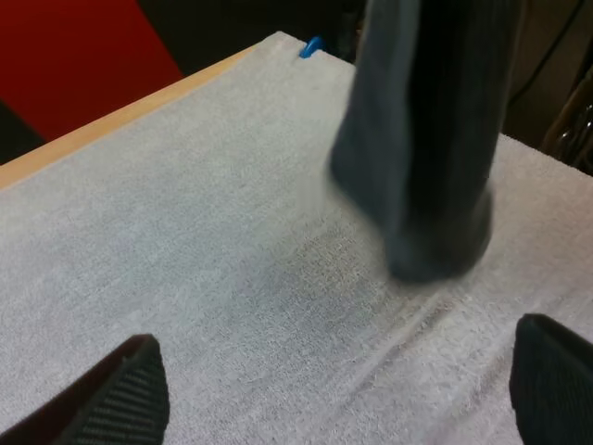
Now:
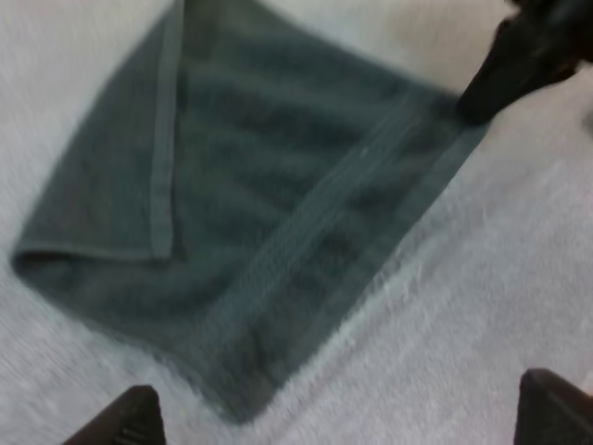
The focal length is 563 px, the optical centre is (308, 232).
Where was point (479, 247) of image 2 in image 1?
hidden
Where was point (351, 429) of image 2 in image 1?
out of view
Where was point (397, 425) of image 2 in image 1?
out of view
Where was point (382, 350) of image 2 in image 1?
out of view
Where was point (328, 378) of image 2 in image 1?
out of view
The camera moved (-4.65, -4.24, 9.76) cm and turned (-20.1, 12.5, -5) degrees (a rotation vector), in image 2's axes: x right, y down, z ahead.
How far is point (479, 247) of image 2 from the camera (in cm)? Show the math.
Same point in image 1: hidden, so can't triangulate
Estimated depth ~ 40.7 cm
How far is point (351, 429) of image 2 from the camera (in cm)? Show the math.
Same point in image 1: out of view, so can't triangulate
Estimated depth ~ 32.9 cm
